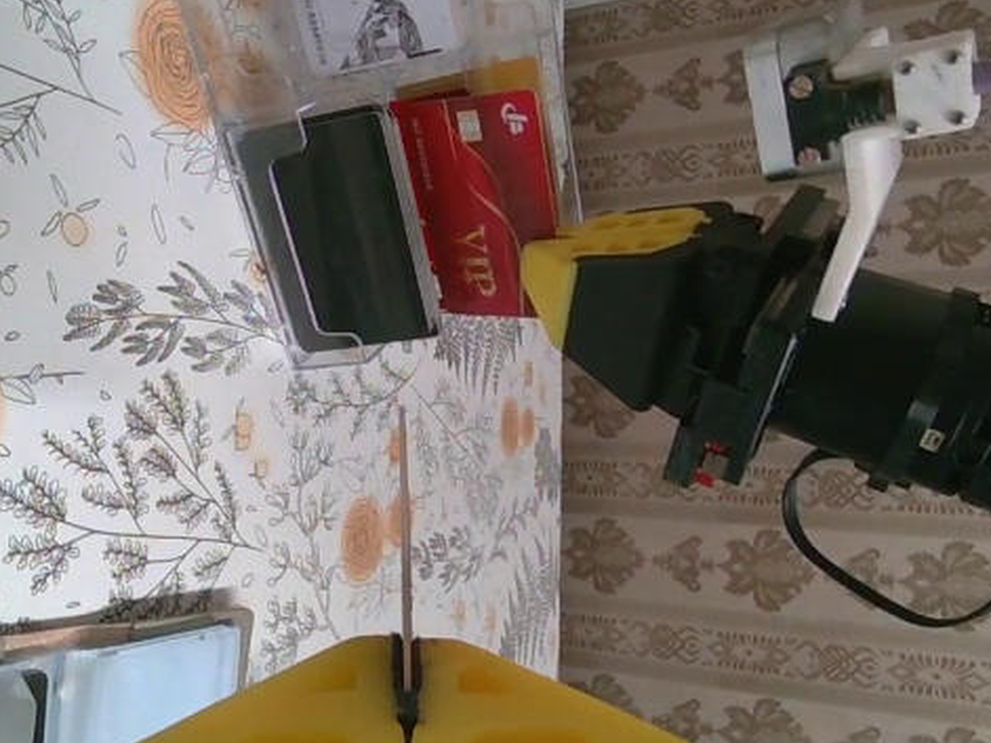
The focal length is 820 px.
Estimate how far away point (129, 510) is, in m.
0.252
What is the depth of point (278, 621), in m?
0.323
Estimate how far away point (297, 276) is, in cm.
31.5
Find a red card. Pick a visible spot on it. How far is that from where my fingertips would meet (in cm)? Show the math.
Where the fingertips would meet: at (405, 680), depth ≈ 9.4 cm
Red card: at (474, 148), depth ≈ 29.9 cm
Ahead = object depth - fingertip depth = 29.9 - 9.4 = 20.5 cm
Right of the fingertips ≈ 2.9 cm
Down from the fingertips ≈ -11.9 cm
Straight-line distance = √(ahead² + right² + down²) = √(20.5² + 2.9² + (-11.9)²) = 23.9 cm
